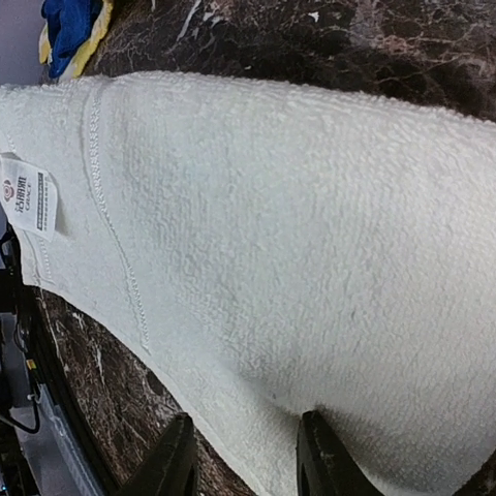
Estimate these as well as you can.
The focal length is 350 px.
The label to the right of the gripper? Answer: No.
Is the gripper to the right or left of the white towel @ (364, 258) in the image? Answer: left
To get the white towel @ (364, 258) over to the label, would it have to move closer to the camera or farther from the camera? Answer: farther
